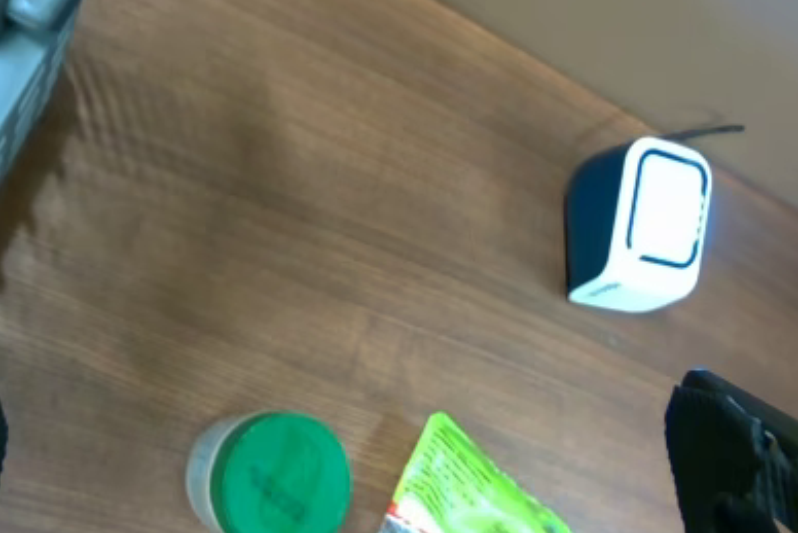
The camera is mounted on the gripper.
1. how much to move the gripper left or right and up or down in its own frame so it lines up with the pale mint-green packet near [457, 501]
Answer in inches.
It's 3.0 in right and 11.6 in down in the gripper's frame.
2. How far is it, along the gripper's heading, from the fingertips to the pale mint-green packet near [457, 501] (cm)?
About 21.2 cm, forward only.
